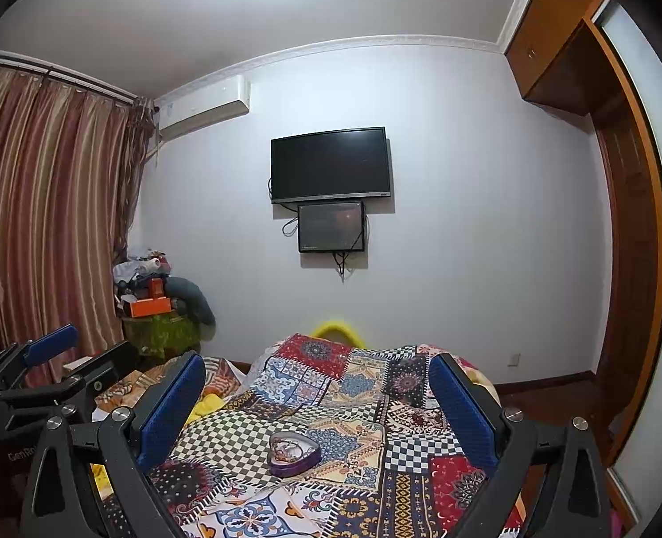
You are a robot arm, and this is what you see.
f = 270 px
Question: the depth at the bedspread at [367, 511]?
Answer: It's 0.27 metres away.

Question: the depth at the surface at [247, 294]?
Answer: It's 1.80 metres away.

Question: the depth at the surface at [426, 259]?
Answer: It's 1.55 metres away.

Question: the depth at the surface at [181, 192]?
Answer: It's 1.86 metres away.

Question: the depth at the surface at [406, 65]?
Answer: It's 1.46 metres away.

Question: the depth at the surface at [499, 230]?
Answer: It's 1.44 metres away.

Question: Can you tell how far the surface at [190, 96] is from the camera?
Answer: Somewhere near 1.66 metres.

